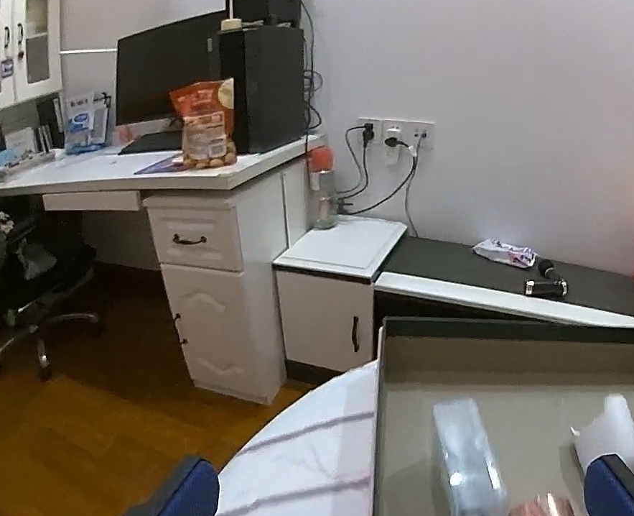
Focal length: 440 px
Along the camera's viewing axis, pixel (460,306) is 1.087m out.
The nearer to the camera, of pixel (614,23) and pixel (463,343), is pixel (463,343).
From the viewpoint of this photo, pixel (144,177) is 1.140m away.
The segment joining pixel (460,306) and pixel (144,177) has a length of 0.913m.
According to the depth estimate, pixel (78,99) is 1.864m from the camera.
